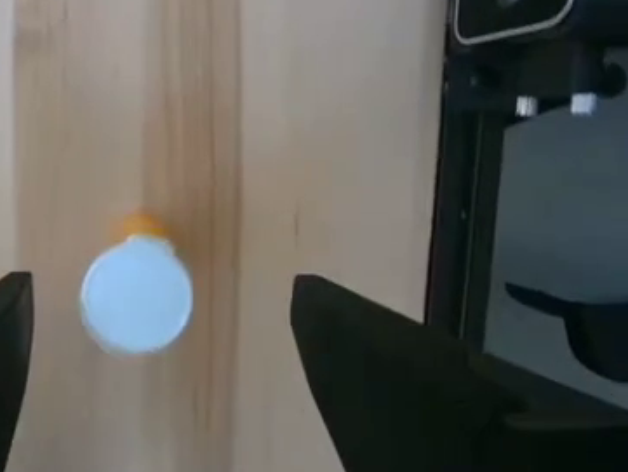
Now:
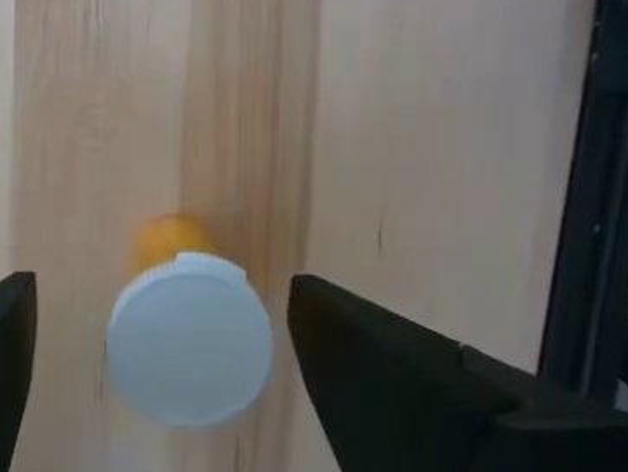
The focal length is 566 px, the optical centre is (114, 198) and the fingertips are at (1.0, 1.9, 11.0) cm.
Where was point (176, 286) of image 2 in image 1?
[125, 259]
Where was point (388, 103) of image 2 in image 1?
[297, 121]
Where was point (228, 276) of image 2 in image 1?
[162, 249]
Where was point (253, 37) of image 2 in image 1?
[192, 74]
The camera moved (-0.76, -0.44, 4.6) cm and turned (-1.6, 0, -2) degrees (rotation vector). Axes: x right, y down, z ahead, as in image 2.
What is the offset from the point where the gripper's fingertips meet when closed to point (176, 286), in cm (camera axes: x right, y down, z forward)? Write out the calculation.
Same point in image 1: (125, 259)
Lens distortion: small
Corrected for the turn = (125, 259) rotated by (1.6, 0, 2) degrees = (123, 243)
Parallax in x = 123 − 176 = -53 px
Pixels from centre = 123 − 114 = 9 px
Depth = (focal length × move right − pixels from centre × move ahead) / parallax = (566 × (-0.76) − 9 × 4.6) / (-53) = (-430.16 − 41.4) / (-53) = -471.56 / (-53) = 8.9 cm
Right of the camera = (x − centre x) × depth / focal length = (176 − 114) × 8.9 / 566 = 1.0 cm
Down from the camera = (y − centre y) × depth / focal length = (286 − 198) × 8.9 / 566 = 1.4 cm
Offset = (right, down, depth) − fingertips = (1.0, 1.4, 8.9) − (1.0, 1.9, 11.0) = (0.0, -0.5, -2.1) cm
Between the fingers? maybe
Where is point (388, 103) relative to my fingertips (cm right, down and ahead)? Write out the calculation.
Same point in image 1: (297, 121)
Lens distortion: small
Corrected for the turn = (297, 121) rotated by (1.6, 0, 2) degrees = (301, 111)
Parallax in x = 301 − 388 = -87 px
Pixels from centre = 301 − 114 = 187 px
Depth = (focal length × move right − pixels from centre × move ahead) / parallax = (566 × (-0.76) − 187 × 4.6) / (-87) = (-430.16 − 860.2) / (-87) = -1290.36 / (-87) = 14.8 cm
Right of the camera = (x − centre x) × depth / focal length = (388 − 114) × 14.8 / 566 = 7.2 cm
Down from the camera = (y − centre y) × depth / focal length = (103 − 198) × 14.8 / 566 = -2.5 cm
Offset = (right, down, depth) − fingertips = (7.2, -2.5, 14.8) − (1.0, 1.9, 11.0) = (6.2, -4.4, 3.8) cm
Between the fingers? no
